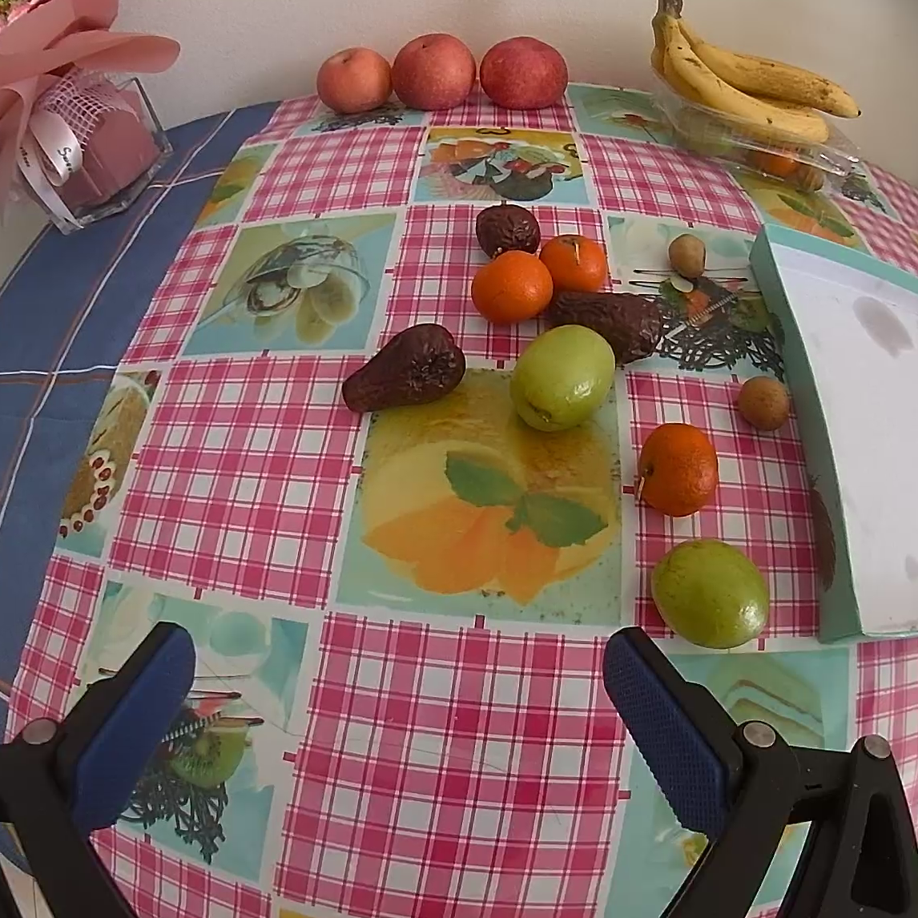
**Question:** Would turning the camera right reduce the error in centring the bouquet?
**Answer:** No

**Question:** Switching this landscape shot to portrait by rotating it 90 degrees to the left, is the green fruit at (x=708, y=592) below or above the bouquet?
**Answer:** Above

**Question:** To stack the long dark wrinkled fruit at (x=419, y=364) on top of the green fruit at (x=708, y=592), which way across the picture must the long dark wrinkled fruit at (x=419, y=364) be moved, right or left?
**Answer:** Right

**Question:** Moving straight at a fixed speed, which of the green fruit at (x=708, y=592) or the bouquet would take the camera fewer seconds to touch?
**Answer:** The green fruit

